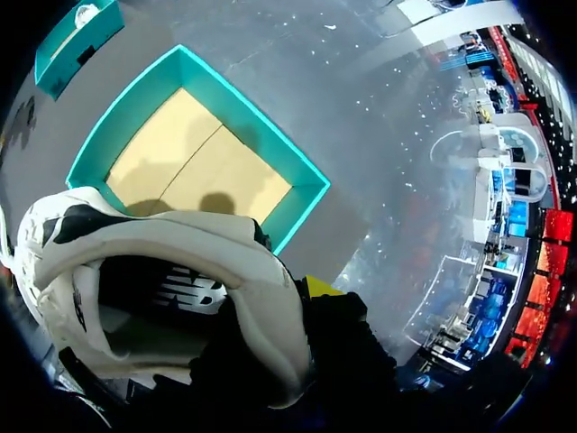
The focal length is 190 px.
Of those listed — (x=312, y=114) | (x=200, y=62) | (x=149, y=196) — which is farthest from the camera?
(x=312, y=114)

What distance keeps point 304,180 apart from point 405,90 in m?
0.709

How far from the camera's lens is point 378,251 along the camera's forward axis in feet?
1.937

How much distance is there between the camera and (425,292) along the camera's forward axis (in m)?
0.835

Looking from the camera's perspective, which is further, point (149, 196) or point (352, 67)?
point (352, 67)

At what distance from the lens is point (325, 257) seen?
500mm

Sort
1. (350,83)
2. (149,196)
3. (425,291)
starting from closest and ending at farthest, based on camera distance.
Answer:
(149,196)
(350,83)
(425,291)

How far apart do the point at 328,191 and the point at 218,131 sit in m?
0.303

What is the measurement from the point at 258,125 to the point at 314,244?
32.0 cm

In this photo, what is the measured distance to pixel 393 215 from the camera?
605mm

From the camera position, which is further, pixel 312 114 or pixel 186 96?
pixel 312 114

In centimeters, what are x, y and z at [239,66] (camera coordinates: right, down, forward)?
(-12.4, -34.6, 35.9)

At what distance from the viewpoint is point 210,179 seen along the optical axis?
36.4 centimetres

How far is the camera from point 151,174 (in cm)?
31.2

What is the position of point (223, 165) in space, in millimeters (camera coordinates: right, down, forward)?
(-139, -89, 370)

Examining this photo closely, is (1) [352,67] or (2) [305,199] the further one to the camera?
(1) [352,67]

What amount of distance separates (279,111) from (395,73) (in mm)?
616

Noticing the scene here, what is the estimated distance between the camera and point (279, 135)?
272 millimetres

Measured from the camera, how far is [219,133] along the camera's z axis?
1.175 feet

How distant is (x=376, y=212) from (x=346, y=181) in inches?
6.24

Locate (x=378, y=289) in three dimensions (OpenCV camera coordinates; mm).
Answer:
(330, 303, 622)

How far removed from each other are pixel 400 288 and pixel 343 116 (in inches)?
28.83

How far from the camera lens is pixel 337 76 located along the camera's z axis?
1.530 feet
